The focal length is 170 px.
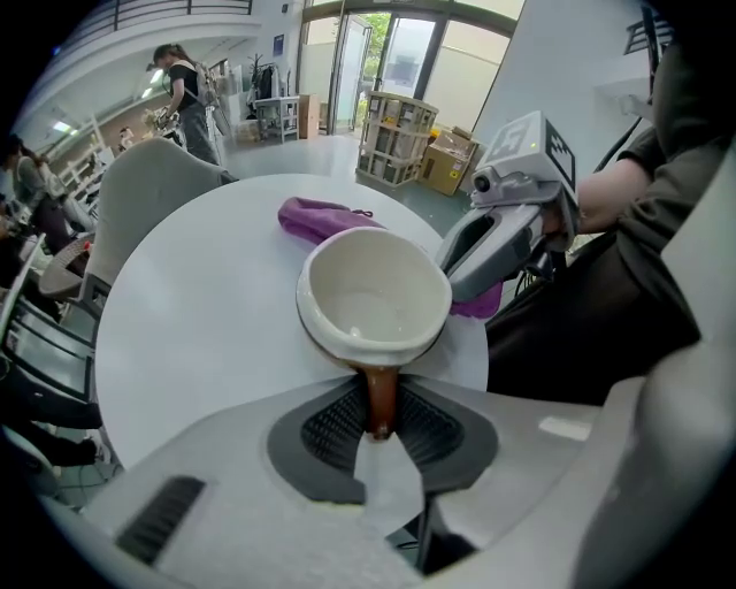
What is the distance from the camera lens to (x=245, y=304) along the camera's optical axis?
0.141 metres

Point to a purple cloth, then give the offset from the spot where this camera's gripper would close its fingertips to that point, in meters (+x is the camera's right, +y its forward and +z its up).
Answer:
(322,216), offset (-0.063, 0.062, 0.129)

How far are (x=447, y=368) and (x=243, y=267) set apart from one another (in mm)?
235

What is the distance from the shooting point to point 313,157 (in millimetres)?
1982

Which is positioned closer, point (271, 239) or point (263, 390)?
point (263, 390)

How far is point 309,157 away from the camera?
1970mm

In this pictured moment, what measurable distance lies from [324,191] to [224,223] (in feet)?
0.524

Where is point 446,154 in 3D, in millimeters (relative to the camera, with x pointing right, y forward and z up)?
(932, 1823, 1733)

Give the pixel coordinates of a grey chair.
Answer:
(151, 194)

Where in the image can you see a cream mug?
(376, 298)

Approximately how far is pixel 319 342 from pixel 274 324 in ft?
0.242

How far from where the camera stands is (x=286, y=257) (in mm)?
179

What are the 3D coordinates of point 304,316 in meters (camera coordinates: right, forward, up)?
(-0.042, 0.097, -0.017)

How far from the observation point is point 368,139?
5.100 feet

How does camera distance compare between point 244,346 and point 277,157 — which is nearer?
point 244,346

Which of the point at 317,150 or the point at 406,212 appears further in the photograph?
the point at 317,150

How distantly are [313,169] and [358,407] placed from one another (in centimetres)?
240.0

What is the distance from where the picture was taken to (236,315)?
0.133 m

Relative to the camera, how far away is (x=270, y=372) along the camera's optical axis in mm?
120

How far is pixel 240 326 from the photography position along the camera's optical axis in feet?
0.427
